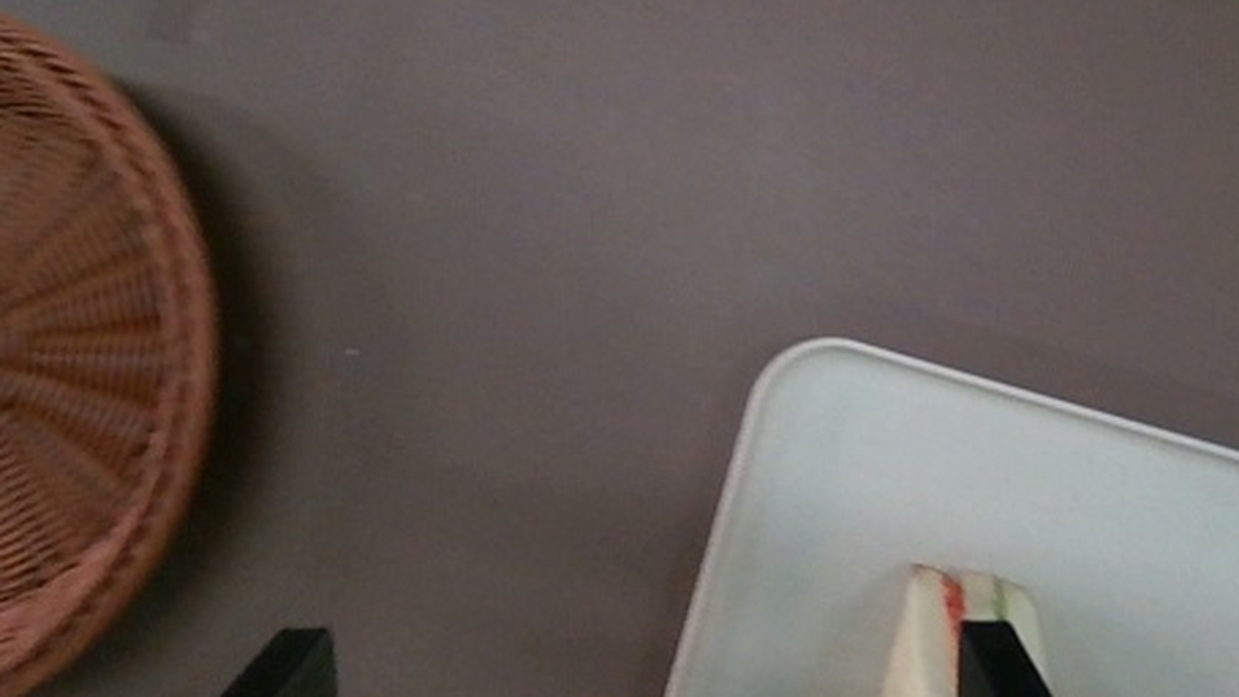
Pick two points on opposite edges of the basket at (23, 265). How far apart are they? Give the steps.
True size: about 25.5 cm
Edges: (28, 31), (28, 690)
Size in the image = 690 - 31 = 659 px
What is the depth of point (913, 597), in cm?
41.4
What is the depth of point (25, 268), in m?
0.458
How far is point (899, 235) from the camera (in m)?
0.434
